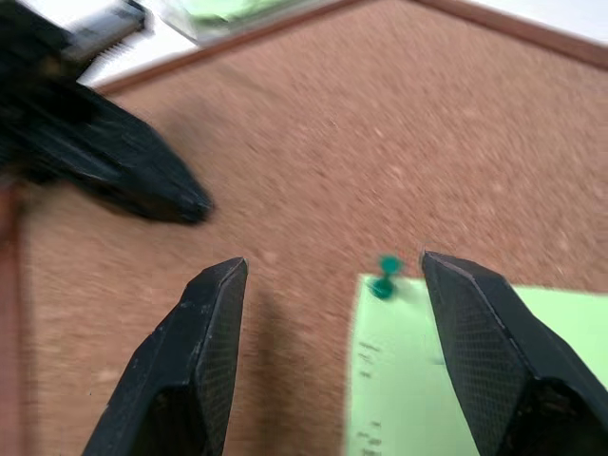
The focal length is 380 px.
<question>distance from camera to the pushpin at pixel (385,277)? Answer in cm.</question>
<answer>11.0 cm, roughly.</answer>
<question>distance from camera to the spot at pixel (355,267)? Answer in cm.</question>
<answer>11.8 cm, roughly.</answer>
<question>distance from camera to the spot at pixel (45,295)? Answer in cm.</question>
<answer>12.6 cm, roughly.</answer>
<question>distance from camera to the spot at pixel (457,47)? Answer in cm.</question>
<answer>20.1 cm, roughly.</answer>
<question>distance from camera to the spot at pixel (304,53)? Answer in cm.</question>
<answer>21.9 cm, roughly.</answer>
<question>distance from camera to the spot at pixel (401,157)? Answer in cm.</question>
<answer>14.9 cm, roughly.</answer>
